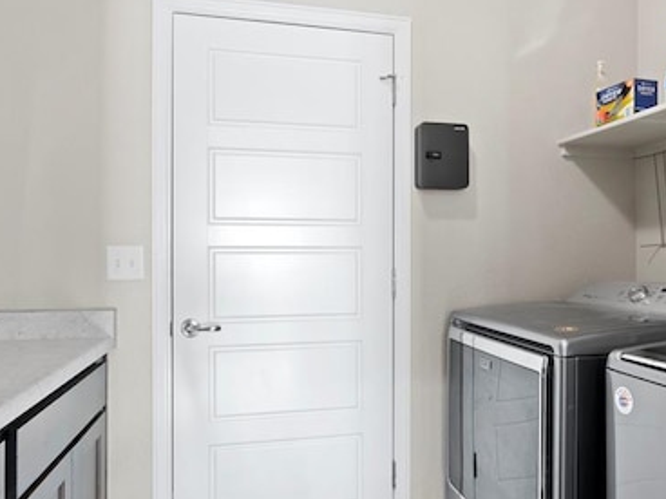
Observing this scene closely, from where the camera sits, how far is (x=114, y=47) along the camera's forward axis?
206cm

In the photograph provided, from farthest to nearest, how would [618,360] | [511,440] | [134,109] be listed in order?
[134,109], [511,440], [618,360]

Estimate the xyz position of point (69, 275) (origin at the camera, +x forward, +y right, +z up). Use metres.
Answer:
(2.02, -0.88, -0.09)

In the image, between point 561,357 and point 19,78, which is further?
point 19,78

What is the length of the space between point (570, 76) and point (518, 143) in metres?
0.38

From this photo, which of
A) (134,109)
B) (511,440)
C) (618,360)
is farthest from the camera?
(134,109)

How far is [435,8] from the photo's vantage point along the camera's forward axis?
2.28 meters

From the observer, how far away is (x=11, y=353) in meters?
1.67

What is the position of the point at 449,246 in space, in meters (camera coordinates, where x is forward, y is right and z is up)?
(2.28, 0.46, 0.01)

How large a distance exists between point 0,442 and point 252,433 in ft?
3.67

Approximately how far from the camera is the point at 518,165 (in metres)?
2.34

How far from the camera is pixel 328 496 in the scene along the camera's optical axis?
2210 mm

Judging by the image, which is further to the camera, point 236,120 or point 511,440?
point 236,120

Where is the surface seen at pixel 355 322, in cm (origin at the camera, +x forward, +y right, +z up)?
(223, 9, -28)

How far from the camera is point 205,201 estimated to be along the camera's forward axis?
212 cm

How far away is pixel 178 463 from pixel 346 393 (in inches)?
25.4

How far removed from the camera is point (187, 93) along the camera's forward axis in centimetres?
211

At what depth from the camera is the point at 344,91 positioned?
7.28 ft

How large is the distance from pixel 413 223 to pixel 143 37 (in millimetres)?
1169

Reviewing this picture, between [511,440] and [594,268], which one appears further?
[594,268]

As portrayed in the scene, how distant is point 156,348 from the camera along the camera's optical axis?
207 cm

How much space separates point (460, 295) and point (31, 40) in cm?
177

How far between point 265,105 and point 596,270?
1505 mm
